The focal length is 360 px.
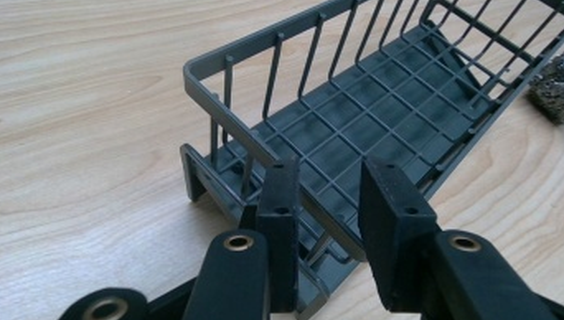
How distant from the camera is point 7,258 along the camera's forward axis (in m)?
0.18

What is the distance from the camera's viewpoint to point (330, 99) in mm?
242

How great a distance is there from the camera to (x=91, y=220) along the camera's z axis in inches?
7.75

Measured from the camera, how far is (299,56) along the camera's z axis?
0.972 feet

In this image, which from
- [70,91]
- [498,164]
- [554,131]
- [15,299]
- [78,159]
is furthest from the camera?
[554,131]

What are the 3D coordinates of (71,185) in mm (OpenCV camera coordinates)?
(-119, 15, 206)

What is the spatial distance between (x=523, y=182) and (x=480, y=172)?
0.115ft

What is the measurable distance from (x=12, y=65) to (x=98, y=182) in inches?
4.43

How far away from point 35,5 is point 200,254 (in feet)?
0.78

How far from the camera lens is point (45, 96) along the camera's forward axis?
0.776 ft

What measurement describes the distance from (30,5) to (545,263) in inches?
16.15

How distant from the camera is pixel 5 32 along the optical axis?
261 mm

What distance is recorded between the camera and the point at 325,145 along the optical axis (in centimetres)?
22.4

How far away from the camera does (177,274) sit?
0.617ft

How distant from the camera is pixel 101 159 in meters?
0.22

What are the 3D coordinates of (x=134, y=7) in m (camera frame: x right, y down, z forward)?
(-0.120, -0.124, 0.297)

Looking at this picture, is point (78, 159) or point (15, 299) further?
point (78, 159)

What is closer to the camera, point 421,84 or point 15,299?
point 15,299

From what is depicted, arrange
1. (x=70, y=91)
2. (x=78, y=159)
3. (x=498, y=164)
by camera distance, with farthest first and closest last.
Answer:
(x=498, y=164), (x=70, y=91), (x=78, y=159)

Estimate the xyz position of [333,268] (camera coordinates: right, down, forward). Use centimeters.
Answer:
(2.6, 5.4, 17.7)

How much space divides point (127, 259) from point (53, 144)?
8.9cm

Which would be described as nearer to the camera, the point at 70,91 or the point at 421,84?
the point at 70,91

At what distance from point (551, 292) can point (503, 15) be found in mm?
306
